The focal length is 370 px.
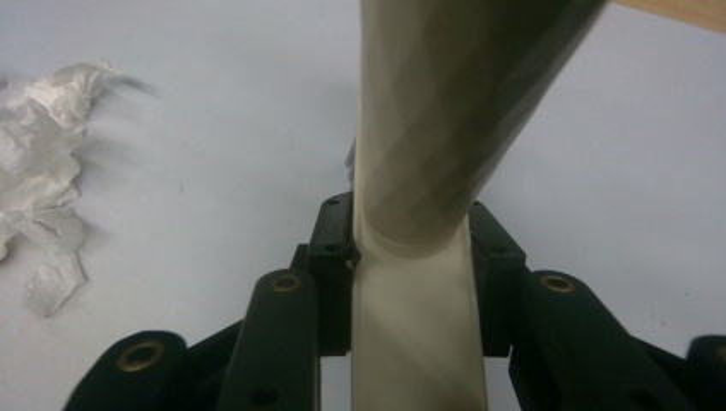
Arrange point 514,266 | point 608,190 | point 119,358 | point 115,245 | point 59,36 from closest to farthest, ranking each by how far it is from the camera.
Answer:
1. point 119,358
2. point 514,266
3. point 115,245
4. point 608,190
5. point 59,36

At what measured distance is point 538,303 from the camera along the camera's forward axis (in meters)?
0.067

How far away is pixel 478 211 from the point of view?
100 mm

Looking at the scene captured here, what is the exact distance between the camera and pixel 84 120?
0.199 m

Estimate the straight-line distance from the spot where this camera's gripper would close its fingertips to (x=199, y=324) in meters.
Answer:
0.100

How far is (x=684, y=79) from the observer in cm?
22.7

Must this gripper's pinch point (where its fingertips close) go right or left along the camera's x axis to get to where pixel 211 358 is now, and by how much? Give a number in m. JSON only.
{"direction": "left", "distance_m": 0.036}

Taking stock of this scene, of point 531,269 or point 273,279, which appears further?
point 531,269

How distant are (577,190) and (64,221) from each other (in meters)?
0.250

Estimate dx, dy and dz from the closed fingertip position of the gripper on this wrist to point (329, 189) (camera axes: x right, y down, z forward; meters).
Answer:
(-0.025, -0.015, 0.074)

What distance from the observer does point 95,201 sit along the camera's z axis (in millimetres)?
180

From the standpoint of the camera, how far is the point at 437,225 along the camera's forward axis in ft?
0.246

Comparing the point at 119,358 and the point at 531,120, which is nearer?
the point at 119,358

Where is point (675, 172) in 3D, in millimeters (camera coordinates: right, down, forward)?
(167, -18, 197)

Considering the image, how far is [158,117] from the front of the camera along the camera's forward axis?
0.662 feet

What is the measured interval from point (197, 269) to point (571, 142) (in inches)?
7.96

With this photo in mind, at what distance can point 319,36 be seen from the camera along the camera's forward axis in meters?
0.232

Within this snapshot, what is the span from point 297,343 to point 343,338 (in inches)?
1.01

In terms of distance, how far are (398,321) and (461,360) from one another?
1.4cm

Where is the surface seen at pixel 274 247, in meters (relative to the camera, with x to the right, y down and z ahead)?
(-0.041, 0.020, 0.173)

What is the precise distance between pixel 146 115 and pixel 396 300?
0.189 metres

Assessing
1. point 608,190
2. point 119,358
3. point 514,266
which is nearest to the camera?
point 119,358

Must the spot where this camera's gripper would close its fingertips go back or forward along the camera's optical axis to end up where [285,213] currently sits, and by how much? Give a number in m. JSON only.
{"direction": "forward", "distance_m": 0.068}

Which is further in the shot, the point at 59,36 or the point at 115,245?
the point at 59,36

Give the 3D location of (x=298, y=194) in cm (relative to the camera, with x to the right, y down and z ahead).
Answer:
(-3.2, -0.5, 18.5)

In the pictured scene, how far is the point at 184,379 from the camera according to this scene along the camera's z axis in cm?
5.9
